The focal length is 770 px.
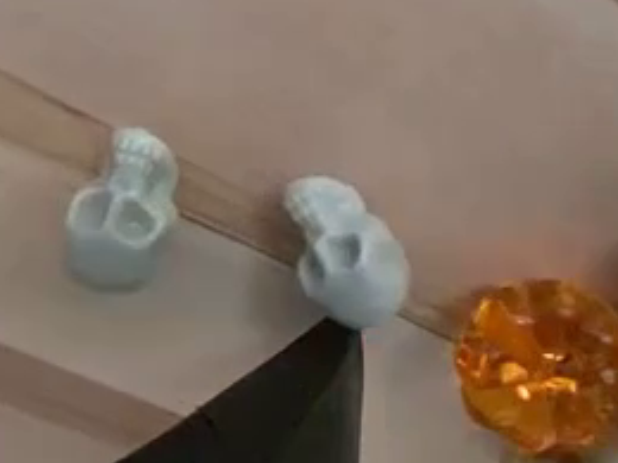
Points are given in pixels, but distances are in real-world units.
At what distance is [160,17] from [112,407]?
0.06 meters

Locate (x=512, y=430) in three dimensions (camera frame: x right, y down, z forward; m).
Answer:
(0.027, 0.026, 0.099)

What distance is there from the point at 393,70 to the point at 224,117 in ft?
0.07

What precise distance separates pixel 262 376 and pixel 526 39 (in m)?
0.05

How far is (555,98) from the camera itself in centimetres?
8.3

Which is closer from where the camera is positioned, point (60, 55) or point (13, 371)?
point (60, 55)

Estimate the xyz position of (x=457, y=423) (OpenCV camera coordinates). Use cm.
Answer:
(2.3, 3.0, 11.7)

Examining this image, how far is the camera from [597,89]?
8.2cm

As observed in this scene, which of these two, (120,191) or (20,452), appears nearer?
(120,191)

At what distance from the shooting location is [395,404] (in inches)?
4.58

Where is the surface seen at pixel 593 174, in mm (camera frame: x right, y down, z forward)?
(34, -7, 88)

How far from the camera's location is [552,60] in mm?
81

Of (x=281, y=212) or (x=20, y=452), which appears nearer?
(x=281, y=212)

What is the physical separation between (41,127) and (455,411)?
69 millimetres

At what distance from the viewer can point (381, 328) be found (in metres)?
0.11

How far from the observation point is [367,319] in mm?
97

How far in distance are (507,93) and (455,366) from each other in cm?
4.4

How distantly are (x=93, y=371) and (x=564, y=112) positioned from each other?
0.254 feet

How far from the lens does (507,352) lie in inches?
3.77

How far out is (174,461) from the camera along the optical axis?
68 millimetres

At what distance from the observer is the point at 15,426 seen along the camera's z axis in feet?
0.42
